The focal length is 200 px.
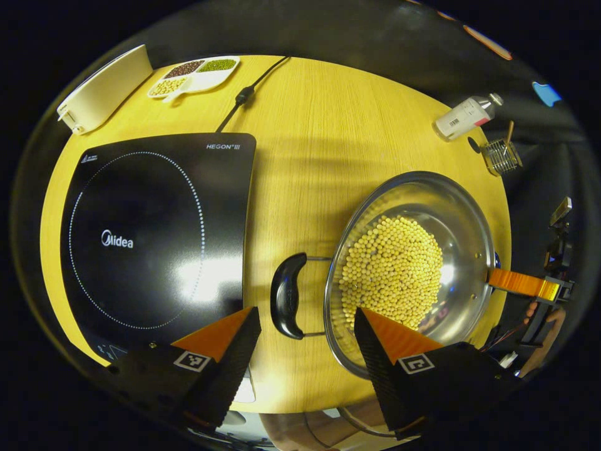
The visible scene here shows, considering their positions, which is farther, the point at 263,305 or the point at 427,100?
the point at 427,100

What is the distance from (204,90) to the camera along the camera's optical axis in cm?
23.0

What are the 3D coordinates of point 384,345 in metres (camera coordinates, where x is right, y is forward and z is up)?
(0.045, 0.083, -0.074)

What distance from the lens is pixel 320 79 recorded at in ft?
0.903

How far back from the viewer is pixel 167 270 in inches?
5.79

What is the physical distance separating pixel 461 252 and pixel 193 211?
35.1 centimetres

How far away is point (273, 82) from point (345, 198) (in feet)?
0.856

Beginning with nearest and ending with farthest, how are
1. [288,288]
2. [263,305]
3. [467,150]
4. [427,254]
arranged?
[288,288] → [263,305] → [427,254] → [467,150]

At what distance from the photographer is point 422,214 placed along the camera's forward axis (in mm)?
242

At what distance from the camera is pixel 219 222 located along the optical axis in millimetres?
163

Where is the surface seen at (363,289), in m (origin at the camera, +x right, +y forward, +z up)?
(0.078, 0.228, -0.090)

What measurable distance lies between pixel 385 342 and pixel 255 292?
0.154 meters

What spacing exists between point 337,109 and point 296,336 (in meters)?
0.342

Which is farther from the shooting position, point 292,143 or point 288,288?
point 292,143

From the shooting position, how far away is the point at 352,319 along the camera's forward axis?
21.9cm

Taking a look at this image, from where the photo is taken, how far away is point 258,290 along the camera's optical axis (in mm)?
206

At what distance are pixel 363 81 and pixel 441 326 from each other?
533 millimetres

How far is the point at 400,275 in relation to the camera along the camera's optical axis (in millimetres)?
240

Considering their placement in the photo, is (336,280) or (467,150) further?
(467,150)

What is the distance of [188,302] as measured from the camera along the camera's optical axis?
146mm

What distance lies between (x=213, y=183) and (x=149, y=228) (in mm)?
79

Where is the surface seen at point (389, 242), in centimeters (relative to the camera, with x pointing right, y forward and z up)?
(11.5, 24.1, -2.5)

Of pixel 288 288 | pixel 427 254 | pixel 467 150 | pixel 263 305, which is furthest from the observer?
pixel 467 150
